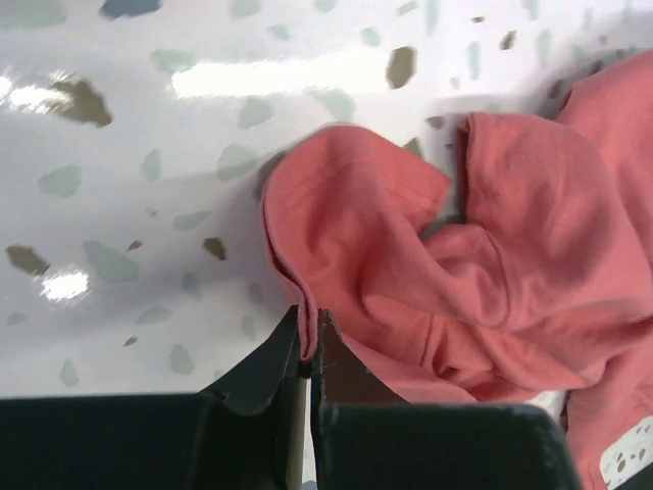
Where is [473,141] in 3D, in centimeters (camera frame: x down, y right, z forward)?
(-5.3, 7.0, 19.6)

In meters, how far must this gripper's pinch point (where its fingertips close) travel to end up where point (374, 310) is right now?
0.045

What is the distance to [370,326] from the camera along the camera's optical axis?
0.191m

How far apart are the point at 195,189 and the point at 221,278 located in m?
0.040

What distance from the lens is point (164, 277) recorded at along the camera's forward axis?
16.4 centimetres

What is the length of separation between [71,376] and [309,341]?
0.381ft

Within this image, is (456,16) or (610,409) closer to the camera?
(456,16)

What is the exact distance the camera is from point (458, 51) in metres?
0.192

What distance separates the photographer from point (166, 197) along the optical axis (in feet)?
0.507

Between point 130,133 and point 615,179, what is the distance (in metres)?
0.243

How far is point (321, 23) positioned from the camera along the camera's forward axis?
160 mm

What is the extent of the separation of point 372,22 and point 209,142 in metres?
0.087

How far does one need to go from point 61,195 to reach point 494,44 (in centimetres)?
20.6

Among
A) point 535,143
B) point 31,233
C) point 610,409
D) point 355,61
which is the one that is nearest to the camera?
point 31,233

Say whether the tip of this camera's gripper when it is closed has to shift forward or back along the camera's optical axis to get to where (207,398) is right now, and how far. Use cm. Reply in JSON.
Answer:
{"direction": "back", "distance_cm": 11.3}

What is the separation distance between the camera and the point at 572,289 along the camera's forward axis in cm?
18.0

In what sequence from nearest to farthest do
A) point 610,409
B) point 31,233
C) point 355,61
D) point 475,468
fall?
point 475,468 < point 31,233 < point 355,61 < point 610,409

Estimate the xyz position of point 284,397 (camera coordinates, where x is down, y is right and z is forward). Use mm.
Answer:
(27, -9, 72)

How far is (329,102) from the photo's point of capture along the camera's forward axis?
0.171m

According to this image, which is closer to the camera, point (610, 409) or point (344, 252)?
point (344, 252)

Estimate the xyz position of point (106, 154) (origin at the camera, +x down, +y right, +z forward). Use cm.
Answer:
(-3.4, -8.1, 14.1)

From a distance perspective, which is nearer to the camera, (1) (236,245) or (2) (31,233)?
(2) (31,233)

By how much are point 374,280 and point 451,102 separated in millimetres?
99

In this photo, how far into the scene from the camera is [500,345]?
0.213m

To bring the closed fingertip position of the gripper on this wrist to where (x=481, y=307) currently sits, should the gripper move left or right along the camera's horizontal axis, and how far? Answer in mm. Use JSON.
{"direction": "right", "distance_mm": 75}

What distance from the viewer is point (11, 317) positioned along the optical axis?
14.4cm

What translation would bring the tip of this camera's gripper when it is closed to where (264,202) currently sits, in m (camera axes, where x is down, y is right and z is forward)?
(-0.043, -0.020, 0.016)
